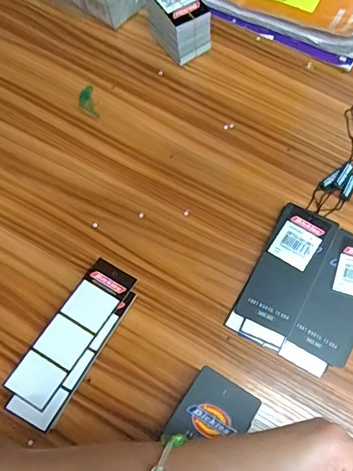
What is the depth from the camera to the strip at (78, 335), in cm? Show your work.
Opposite edges: (123, 271), (26, 402)
Physical span parallel to the image plane ≈ 12.6 cm
Span in pixels = √((123 − 26)² + (402 − 271)²) = 163 px
Focal length ≈ 460 px
Distance from the camera = focal length × physical span / span in pixels = 460 × 12.6 / 163 = 35.6 cm
